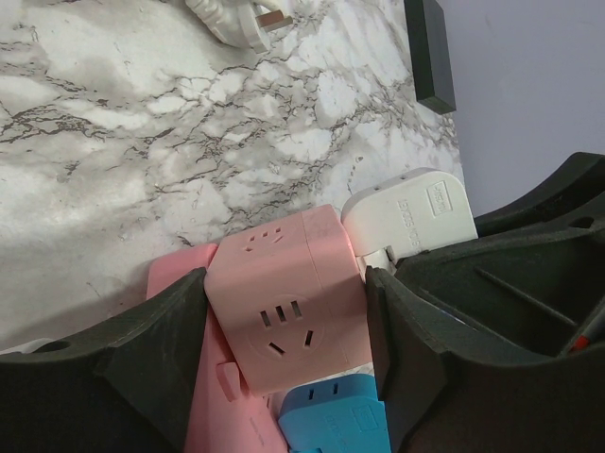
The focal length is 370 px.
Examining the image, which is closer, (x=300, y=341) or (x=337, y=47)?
(x=300, y=341)

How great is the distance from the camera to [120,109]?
7.03 inches

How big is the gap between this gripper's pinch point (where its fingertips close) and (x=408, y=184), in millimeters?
65

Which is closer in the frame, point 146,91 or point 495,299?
point 495,299

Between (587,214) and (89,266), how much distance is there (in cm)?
21.7

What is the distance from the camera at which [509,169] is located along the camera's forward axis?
0.63 meters

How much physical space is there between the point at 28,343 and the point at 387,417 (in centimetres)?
13.5

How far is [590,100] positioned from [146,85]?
2.085 feet

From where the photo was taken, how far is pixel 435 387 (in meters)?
0.07

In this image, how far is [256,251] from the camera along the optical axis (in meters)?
0.15

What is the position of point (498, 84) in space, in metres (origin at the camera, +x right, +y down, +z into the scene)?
(0.322, -0.245, 0.612)

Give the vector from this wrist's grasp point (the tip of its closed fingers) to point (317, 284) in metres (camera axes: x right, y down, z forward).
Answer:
(0.011, 0.001, -0.010)

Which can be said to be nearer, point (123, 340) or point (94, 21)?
point (123, 340)

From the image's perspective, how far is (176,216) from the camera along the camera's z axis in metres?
0.20

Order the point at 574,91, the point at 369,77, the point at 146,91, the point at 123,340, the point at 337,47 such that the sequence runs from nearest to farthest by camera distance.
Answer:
the point at 123,340 < the point at 146,91 < the point at 337,47 < the point at 369,77 < the point at 574,91

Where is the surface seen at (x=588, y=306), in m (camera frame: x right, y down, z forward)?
(0.121, 0.032, 0.156)

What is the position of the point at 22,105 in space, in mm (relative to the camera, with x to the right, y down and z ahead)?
(-114, -51, 147)

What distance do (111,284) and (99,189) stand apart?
0.04 metres

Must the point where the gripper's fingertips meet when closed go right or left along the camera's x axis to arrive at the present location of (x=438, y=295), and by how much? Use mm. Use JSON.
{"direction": "right", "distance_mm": 66}

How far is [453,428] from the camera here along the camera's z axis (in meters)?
0.07

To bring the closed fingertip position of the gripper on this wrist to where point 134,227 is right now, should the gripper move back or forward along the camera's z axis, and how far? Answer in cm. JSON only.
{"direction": "forward", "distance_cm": 3.0}

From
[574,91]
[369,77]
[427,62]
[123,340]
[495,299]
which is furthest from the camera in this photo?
[574,91]

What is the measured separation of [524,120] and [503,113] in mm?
34

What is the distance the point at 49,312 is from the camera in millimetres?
148

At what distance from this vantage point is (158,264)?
162 millimetres

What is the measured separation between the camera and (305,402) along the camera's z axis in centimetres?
18.0

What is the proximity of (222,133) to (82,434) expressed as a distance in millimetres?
190
